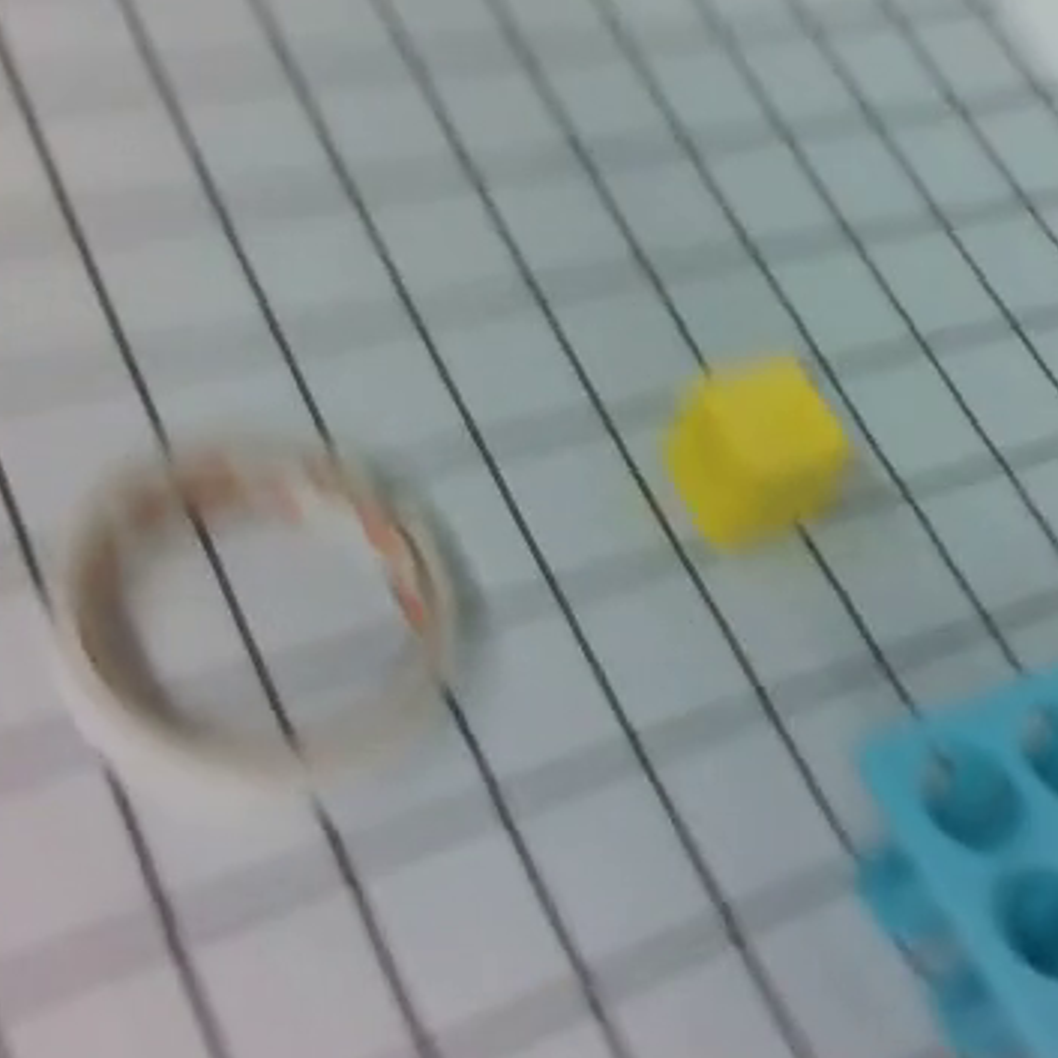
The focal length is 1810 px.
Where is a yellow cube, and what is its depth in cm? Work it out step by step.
Position in the image: (759, 451)
Opposite edges: (677, 487), (830, 410)
Span in the image = sqrt((830 - 677)^2 + (487 - 410)^2) = 171 px
Physical span ≈ 5.2 cm
Depth = focal length * physical span / span in the image = 1810 * 5.2 / 171 = 55.0 cm
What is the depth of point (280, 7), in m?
0.62
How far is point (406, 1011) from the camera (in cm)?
41.6
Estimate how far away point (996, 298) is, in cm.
66.4
